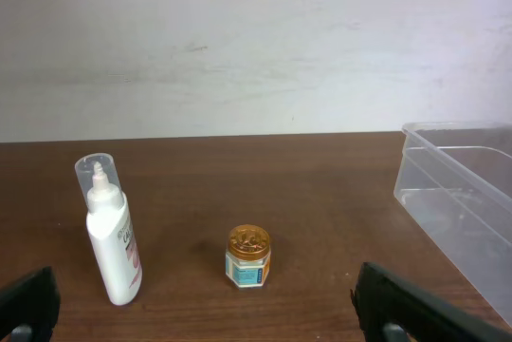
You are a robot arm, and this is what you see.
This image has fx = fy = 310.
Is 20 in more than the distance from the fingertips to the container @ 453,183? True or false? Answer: true
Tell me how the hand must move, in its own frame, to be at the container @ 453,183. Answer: Shift 24.4 cm right, 7.3 cm down and 19.9 cm forward.
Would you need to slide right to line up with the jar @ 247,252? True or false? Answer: true
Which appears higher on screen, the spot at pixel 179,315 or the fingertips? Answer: In the picture, the fingertips appear higher than the spot at pixel 179,315.
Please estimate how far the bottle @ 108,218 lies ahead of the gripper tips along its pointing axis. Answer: Close to 12.8 cm.
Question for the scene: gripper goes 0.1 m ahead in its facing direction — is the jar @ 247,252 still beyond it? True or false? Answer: true
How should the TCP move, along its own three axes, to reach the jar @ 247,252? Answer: In the end effector's own frame, reaching the jar @ 247,252 takes a move of 3.4 cm right, 11.5 cm down and 14.7 cm forward.
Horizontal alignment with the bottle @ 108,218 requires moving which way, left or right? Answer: Going by the photo, left.
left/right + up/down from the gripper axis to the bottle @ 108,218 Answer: To center the bottle @ 108,218 on the tool axis, the gripper moves 7.9 cm left and 6.6 cm down.
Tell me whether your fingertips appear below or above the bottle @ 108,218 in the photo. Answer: The fingertips appear below the bottle @ 108,218 in the photo.
